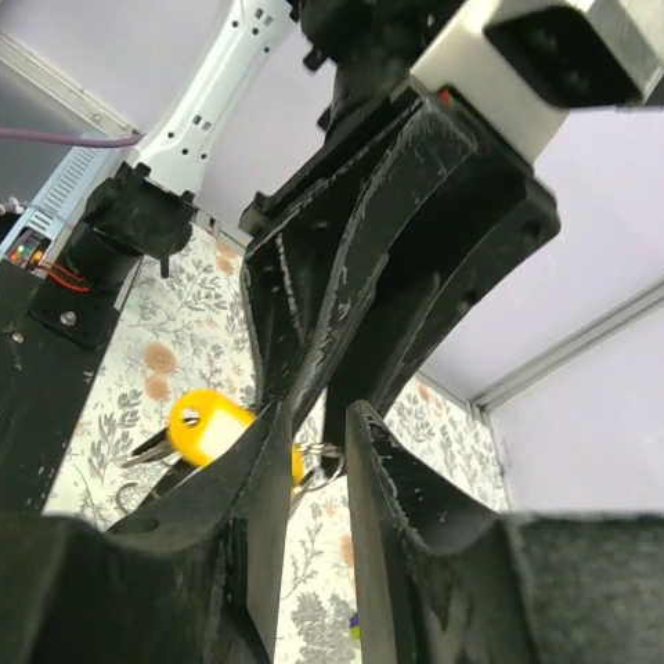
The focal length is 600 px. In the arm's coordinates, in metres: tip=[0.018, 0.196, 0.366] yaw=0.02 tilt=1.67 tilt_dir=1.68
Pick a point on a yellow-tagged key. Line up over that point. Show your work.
Yellow-tagged key: at (210, 421)
Going straight down, the gripper lands: left of the image
Gap right in the image: about -0.012 m (as if seen from straight overhead; perspective puts the point's pixel right of the landing spot)
Gap up in the image: about 0.012 m
Image right, in the arm's axes = (cos(yaw), sin(yaw)) = (cos(0.02), sin(0.02)) = (1.000, 0.020)
Image up, in the arm's axes = (-sin(yaw), cos(yaw)) = (-0.020, 1.000)
Move = gap right * image right + gap up * image up = -0.012 * (1.000, 0.020) + 0.012 * (-0.020, 1.000) = (-0.012, 0.012) m
New position = tip + move = (0.018, 0.196) + (-0.012, 0.012) = (0.006, 0.208) m
Length of the move = sqrt((-0.012)^2 + 0.012^2) = 0.017 m
Lined up already (within 0.02 m)? 0.017 < 0.02, so yes
